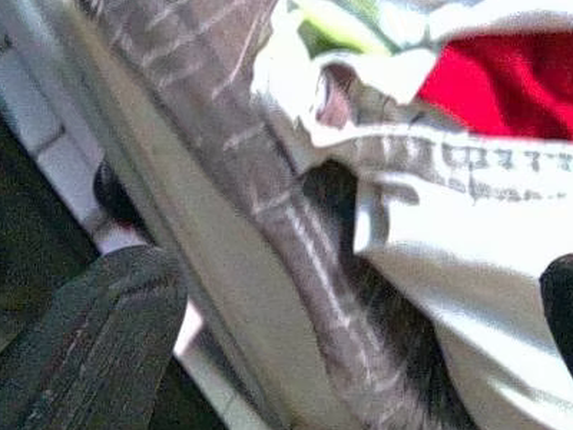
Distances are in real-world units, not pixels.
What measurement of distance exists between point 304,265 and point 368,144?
113 millimetres

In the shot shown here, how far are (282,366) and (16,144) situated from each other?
18.13 inches

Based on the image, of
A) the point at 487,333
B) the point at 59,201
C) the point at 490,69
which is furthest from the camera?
the point at 59,201

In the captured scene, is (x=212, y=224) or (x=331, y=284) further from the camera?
(x=212, y=224)

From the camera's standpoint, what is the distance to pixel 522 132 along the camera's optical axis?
0.765ft

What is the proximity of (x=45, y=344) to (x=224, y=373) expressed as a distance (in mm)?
944

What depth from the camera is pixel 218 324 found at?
0.793 meters

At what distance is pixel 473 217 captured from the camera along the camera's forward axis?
249mm

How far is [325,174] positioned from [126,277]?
26.8cm

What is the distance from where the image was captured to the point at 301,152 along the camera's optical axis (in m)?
0.313

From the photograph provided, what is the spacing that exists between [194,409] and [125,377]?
772 millimetres

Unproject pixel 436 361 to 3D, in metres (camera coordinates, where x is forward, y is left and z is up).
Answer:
(0.431, -0.114, -0.112)

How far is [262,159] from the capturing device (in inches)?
12.94

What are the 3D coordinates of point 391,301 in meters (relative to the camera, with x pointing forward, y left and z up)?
(0.391, -0.072, -0.060)

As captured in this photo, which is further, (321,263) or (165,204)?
(165,204)

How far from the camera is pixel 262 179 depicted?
33.4 cm

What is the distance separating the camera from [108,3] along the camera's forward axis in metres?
0.298

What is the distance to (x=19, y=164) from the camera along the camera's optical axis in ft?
1.788

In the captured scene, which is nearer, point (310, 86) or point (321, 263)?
point (310, 86)

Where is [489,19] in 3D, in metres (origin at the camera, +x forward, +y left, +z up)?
(0.242, -0.087, 0.084)

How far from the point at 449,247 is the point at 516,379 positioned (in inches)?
3.55

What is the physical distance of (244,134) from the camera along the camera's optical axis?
32.3 centimetres

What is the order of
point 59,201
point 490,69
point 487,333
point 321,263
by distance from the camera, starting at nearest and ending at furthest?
1. point 490,69
2. point 487,333
3. point 321,263
4. point 59,201
